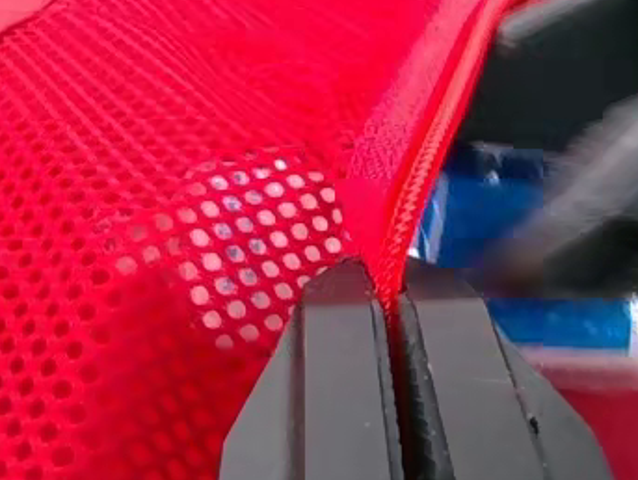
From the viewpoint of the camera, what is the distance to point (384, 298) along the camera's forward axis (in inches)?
3.31

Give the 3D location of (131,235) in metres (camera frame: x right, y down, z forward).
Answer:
(-0.032, -0.001, 0.124)

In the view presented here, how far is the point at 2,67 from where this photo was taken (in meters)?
0.147

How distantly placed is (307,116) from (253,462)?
0.088 metres

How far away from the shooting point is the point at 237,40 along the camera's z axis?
0.155m

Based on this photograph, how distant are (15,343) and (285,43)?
0.264 feet

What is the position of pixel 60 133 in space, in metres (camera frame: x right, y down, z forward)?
(-0.049, -0.020, 0.137)

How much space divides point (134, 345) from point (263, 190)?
35 mm

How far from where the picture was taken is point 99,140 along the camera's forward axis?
0.446 ft

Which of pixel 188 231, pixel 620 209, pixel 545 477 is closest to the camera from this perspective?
pixel 545 477

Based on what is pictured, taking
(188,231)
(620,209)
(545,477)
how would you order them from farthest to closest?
(188,231), (620,209), (545,477)

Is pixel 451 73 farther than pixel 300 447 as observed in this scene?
Yes

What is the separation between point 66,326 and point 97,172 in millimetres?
32

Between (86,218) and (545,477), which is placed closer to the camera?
(545,477)

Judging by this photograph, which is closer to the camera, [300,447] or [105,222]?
[300,447]

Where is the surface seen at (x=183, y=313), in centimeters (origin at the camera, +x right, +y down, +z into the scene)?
(-2.1, 1.1, 11.4)

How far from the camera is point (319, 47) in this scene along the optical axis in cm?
15.0

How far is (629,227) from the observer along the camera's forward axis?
9.2 centimetres

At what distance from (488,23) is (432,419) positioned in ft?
0.267

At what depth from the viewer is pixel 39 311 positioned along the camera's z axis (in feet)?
0.379

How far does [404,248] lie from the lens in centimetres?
9.3

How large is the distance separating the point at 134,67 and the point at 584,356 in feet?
0.331

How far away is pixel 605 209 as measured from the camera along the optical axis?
93mm
